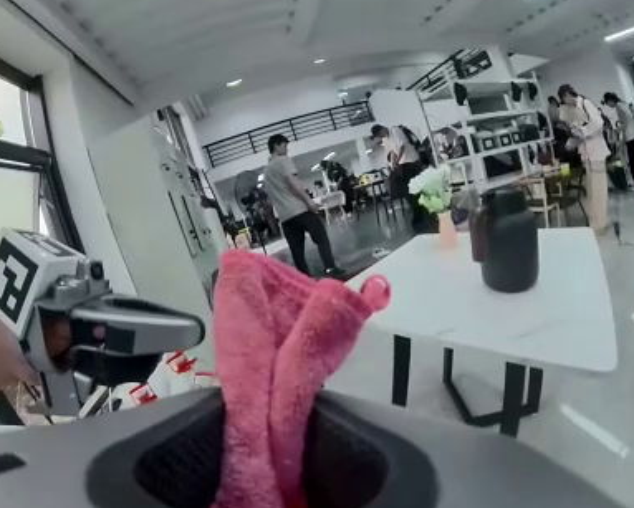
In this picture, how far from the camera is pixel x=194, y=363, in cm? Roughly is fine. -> Maybe 106 cm.
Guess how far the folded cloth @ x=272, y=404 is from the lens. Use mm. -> 89 mm.
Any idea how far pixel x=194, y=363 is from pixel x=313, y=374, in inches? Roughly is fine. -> Straight line: 49 in.
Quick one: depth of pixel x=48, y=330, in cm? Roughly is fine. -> Pixel x=48, y=330 sits about 11 cm away.
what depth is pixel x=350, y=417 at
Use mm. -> Approximately 78 mm.
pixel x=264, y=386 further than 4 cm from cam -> Yes
